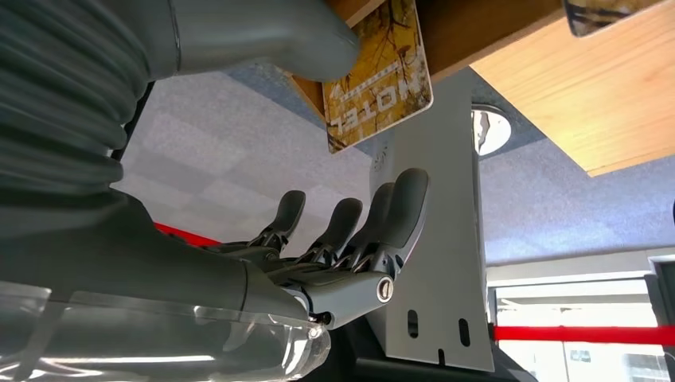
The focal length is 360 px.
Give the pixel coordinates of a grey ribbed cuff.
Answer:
(64,119)

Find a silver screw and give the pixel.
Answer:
(386,290)

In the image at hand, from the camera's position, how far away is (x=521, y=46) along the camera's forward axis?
0.781 feet
